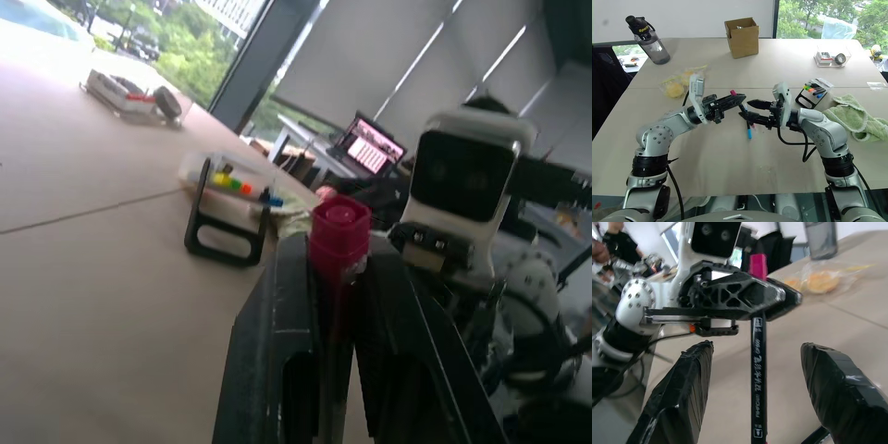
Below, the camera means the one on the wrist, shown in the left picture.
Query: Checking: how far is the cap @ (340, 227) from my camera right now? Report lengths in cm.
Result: approx. 7.1 cm
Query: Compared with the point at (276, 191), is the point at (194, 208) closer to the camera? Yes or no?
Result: yes
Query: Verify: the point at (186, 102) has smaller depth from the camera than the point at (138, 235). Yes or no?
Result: no
